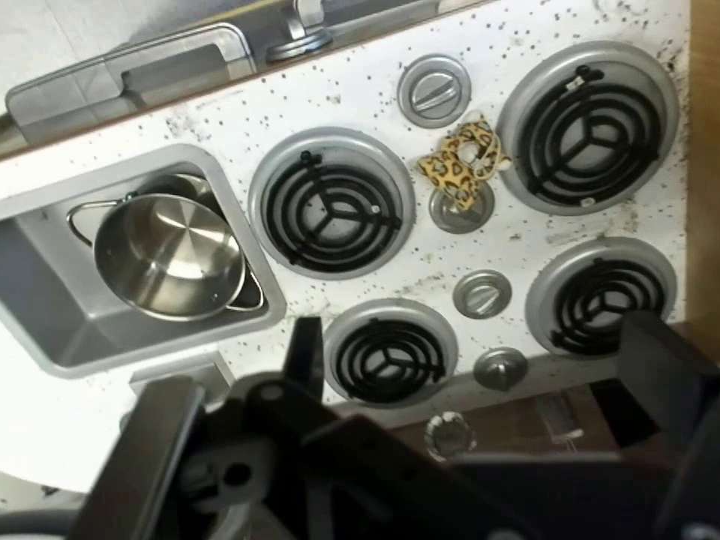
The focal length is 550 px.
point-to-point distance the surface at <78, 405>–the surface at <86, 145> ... 317 millimeters
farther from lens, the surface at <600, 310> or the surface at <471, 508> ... the surface at <600, 310>
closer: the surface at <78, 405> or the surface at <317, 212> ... the surface at <317, 212>
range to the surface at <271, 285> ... 497 millimeters
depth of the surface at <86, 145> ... 419 millimeters
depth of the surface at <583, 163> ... 425 millimeters
